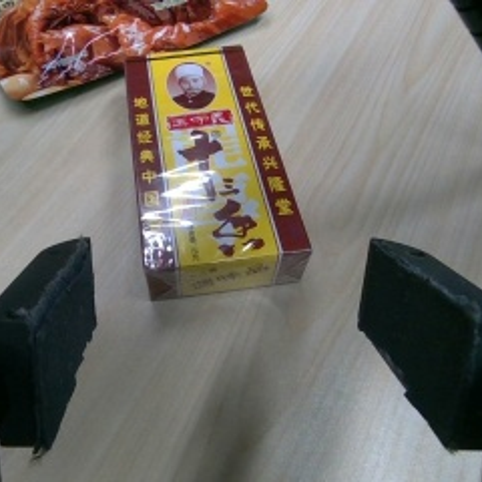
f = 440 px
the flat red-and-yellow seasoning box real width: 5.8 cm.
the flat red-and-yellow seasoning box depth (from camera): 17.0 cm.
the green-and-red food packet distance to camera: 24.2 cm.
